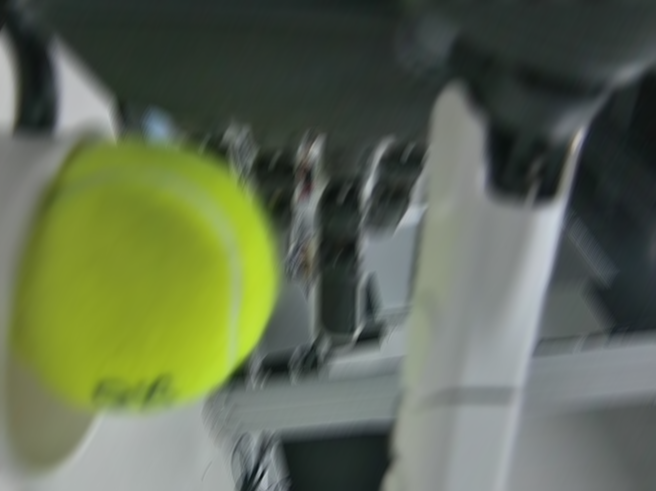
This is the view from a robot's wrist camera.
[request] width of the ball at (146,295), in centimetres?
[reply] Around 5.7cm.
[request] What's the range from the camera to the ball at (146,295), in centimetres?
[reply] Around 12.4cm.
